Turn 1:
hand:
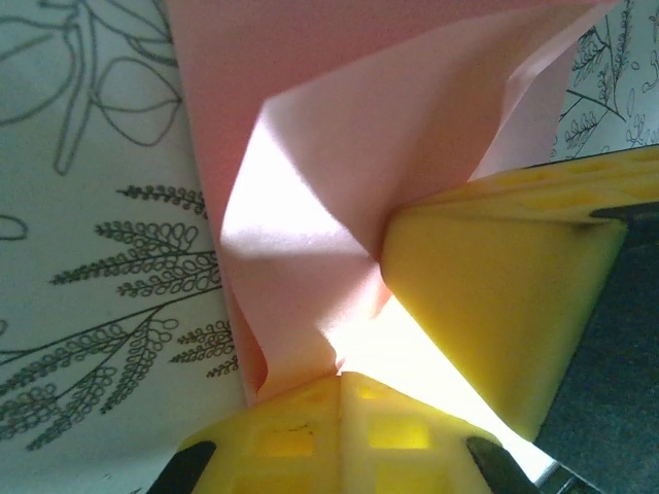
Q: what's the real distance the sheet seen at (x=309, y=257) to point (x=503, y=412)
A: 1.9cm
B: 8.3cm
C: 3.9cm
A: C
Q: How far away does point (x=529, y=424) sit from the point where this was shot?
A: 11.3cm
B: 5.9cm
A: B
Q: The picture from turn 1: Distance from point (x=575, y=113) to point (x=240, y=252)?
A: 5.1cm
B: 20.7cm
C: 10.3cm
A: C
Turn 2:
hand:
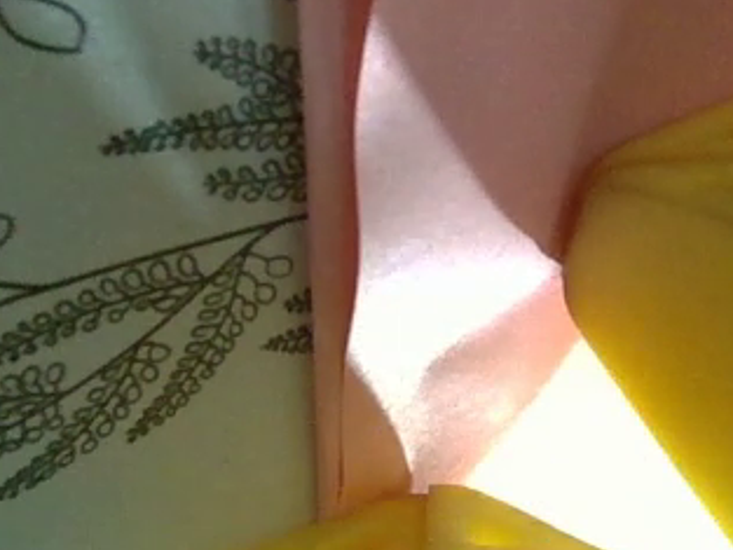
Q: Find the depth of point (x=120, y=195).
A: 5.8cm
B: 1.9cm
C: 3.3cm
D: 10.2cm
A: A
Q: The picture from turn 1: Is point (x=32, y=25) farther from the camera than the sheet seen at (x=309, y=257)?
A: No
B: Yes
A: A
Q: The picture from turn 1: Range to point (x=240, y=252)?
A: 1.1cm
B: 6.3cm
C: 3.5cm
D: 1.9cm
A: B
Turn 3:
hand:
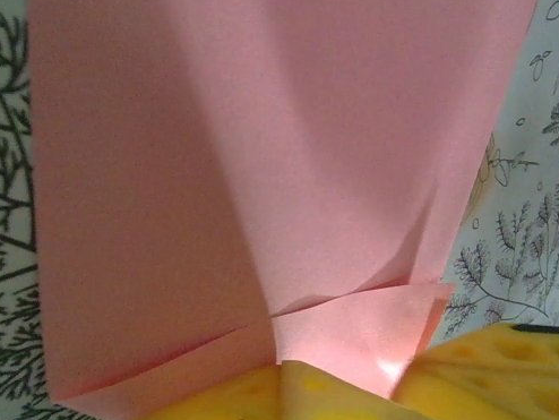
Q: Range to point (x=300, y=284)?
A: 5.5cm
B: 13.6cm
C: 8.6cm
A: C
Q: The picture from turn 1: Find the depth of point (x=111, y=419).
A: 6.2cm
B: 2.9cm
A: A
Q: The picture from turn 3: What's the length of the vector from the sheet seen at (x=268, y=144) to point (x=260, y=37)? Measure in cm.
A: 1.6cm.
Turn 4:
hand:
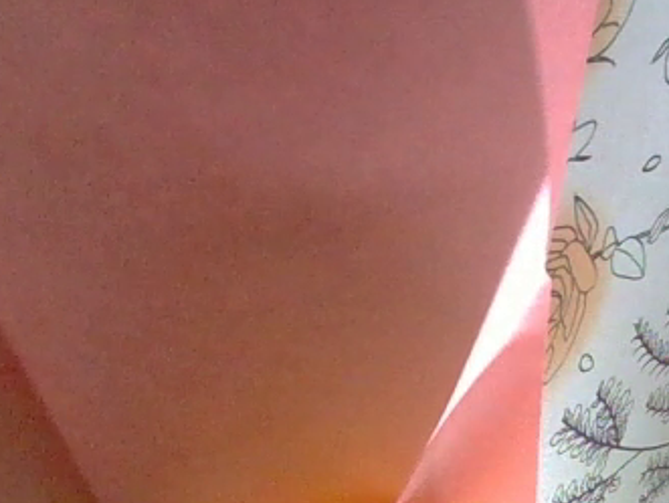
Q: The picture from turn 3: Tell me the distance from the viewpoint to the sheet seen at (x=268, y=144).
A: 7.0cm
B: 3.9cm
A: A
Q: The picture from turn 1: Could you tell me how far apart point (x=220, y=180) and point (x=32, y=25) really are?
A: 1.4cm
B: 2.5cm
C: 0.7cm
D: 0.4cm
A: B
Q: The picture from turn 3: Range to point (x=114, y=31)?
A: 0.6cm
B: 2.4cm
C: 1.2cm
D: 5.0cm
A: D
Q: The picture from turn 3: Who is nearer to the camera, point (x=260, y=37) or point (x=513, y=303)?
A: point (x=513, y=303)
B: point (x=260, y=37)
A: B
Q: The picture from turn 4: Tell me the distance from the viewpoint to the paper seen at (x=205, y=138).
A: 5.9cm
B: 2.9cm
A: A
